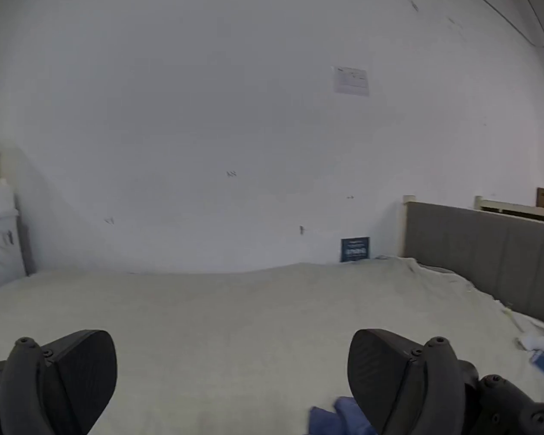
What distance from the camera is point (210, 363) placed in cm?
48.6

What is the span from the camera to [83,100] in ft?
3.064

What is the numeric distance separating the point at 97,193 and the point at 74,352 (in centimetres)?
128.5

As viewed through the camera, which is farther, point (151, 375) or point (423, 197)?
point (423, 197)

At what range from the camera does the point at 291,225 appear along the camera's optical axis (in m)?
1.220

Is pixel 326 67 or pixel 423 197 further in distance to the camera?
pixel 423 197

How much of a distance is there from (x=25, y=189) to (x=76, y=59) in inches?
33.15

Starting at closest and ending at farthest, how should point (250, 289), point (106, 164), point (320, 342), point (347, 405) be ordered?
point (347, 405) < point (320, 342) < point (250, 289) < point (106, 164)

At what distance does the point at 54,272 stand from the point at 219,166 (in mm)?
1016

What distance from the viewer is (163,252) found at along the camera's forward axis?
3.674 ft

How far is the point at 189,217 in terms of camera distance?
1124mm

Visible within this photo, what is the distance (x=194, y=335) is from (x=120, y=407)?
0.296 m

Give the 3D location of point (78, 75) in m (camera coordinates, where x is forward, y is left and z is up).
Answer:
(0.900, 1.040, 0.810)

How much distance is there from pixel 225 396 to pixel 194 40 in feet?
4.756

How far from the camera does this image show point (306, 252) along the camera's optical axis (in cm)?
125.1

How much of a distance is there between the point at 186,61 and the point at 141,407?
1369 mm

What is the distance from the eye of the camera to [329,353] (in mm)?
539

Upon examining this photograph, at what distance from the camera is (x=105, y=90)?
95.4 cm

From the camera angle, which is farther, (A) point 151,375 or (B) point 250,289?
(B) point 250,289

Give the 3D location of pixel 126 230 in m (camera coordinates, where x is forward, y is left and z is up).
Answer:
(1.074, 0.728, -0.068)

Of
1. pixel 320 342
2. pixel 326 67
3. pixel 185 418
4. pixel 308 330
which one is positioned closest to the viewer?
pixel 185 418

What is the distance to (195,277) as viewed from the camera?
3.357 ft

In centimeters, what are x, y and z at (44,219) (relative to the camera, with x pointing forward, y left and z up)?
(97.2, 128.9, -1.5)
